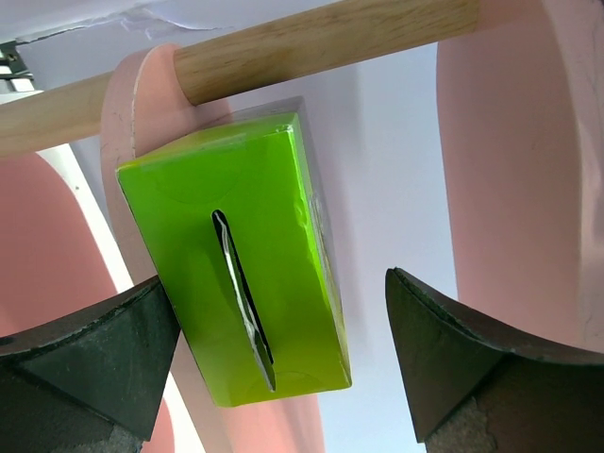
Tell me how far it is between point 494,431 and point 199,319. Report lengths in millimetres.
The distance is about 89 mm.
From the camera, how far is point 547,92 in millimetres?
The depth is 128 mm.
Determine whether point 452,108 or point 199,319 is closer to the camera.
Point 199,319.
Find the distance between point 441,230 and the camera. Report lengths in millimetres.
Looks like 398 mm.
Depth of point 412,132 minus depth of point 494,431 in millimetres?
Looks like 291 mm.
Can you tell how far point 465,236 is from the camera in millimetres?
The camera is 271 mm from point 465,236.
